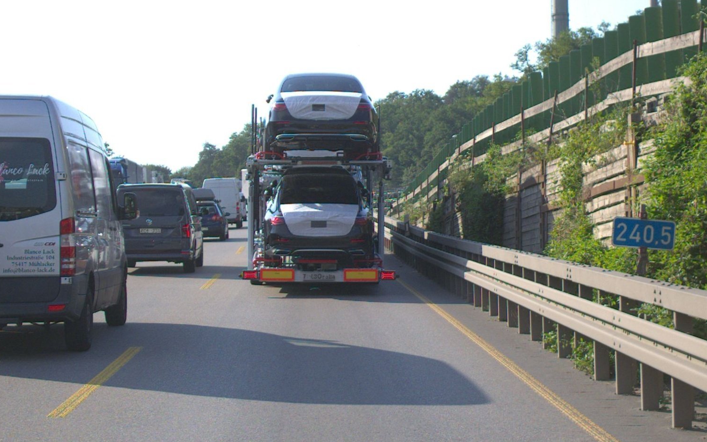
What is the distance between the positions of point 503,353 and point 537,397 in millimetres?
3658

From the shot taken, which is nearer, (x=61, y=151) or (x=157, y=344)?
(x=61, y=151)

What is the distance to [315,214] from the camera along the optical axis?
26000 millimetres

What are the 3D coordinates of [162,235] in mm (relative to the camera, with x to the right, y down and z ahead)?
(-4086, 313, 34513)

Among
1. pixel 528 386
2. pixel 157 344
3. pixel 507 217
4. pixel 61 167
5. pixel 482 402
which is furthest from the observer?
pixel 507 217

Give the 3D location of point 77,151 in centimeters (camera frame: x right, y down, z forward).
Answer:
(-270, -68, 1571)

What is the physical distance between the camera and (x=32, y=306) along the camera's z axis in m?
15.1

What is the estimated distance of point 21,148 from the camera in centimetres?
1833

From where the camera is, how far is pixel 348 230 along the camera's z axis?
26038mm

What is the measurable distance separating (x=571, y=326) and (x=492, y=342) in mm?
1615

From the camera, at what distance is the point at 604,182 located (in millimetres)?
20935

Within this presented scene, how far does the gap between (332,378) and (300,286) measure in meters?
14.5

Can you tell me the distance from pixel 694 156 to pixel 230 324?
6.93 m

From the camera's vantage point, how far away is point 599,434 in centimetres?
1075

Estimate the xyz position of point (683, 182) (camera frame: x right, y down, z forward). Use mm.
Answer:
(3102, -355, 15241)

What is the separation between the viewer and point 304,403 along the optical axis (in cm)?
1235

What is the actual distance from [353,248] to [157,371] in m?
11.5

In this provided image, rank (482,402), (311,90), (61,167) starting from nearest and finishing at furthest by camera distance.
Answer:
(482,402)
(61,167)
(311,90)

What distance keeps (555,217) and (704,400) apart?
13717 mm

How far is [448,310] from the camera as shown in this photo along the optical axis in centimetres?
2281

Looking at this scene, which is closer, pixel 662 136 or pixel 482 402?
pixel 482 402

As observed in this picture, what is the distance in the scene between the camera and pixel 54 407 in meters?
12.1

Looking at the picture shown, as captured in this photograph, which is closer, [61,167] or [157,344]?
[61,167]
